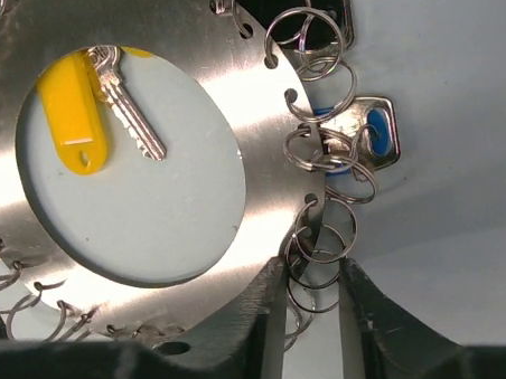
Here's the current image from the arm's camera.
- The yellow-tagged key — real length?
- It measures roughly 3.9 cm.
